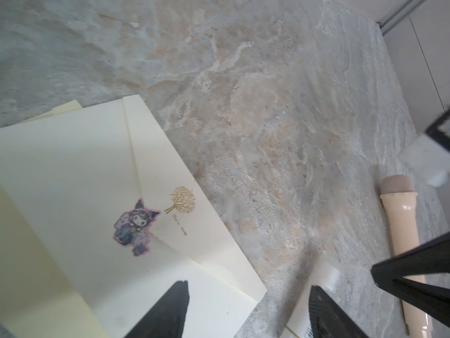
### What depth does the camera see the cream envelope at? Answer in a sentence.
The depth of the cream envelope is 15 cm.

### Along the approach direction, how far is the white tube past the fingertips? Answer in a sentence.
The remaining forward travel before the fingers are even with the white tube is 10 cm.

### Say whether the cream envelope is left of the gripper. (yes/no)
Yes

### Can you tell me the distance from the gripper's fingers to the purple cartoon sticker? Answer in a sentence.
The gap from the gripper tips to the purple cartoon sticker is around 11 cm.

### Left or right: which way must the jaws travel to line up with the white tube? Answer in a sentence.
Relative to the end effector, the white tube falls on the right.

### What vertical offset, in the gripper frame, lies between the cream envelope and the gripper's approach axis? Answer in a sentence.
To line the gripper up with the cream envelope in its own frame, it must move 2 cm up.

